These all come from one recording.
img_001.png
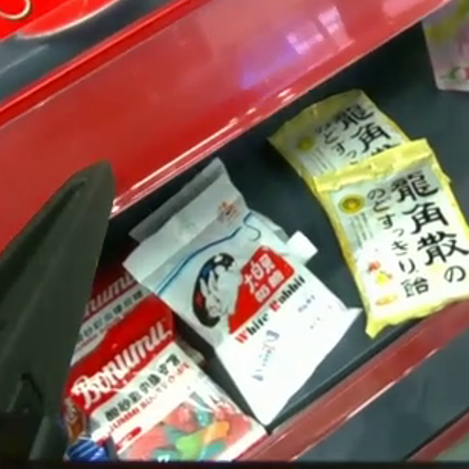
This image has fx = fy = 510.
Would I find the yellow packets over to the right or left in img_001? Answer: right
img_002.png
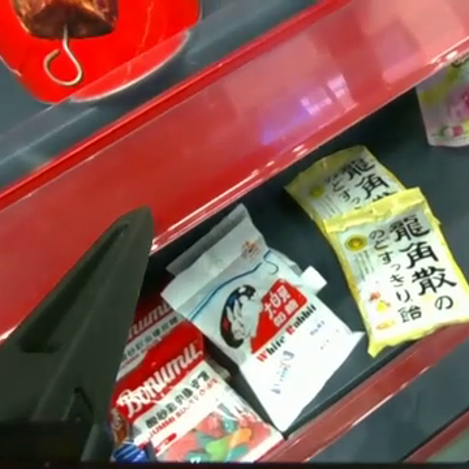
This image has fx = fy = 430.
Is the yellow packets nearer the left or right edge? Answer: right
